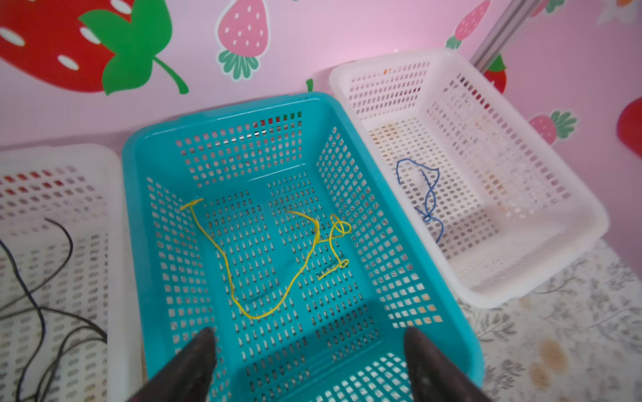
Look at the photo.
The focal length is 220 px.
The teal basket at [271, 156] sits 28 centimetres from the gripper's fingertips.
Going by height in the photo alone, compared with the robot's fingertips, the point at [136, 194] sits higher.
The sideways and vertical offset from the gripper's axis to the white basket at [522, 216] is 34 centimetres right and 8 centimetres down.
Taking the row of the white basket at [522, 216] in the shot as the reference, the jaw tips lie below it.
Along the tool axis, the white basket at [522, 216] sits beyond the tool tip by 25 centimetres.
